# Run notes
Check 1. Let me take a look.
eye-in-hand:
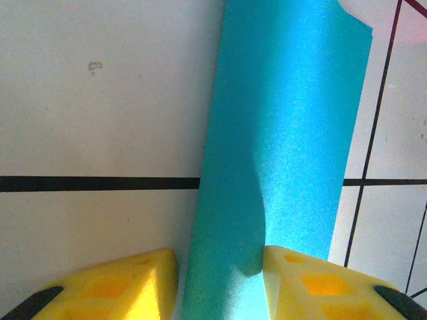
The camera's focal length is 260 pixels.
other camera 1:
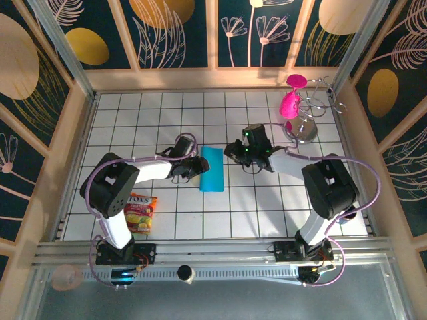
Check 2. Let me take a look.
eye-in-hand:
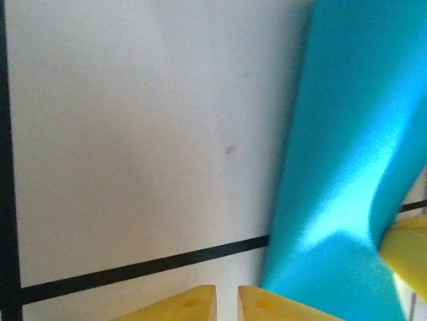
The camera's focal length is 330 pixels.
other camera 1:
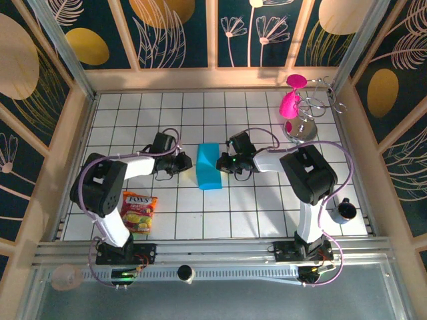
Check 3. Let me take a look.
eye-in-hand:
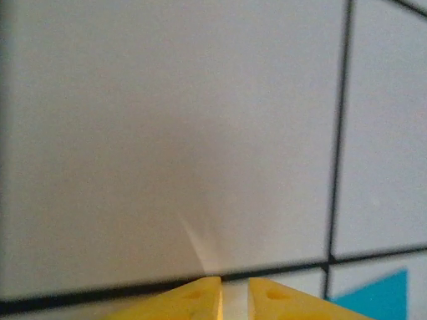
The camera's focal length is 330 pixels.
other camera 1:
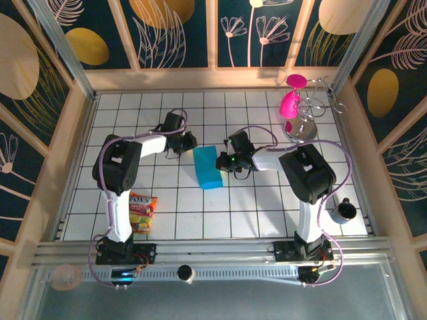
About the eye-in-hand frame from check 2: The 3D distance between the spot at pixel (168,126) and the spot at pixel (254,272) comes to 6 cm.
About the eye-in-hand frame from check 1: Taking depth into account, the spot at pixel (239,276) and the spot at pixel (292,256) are 2 cm apart.
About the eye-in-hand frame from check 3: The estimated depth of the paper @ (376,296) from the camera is 13 cm.
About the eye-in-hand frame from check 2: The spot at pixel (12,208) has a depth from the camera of 7 cm.
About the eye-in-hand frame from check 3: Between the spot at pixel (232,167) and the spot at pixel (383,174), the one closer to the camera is the spot at pixel (232,167).
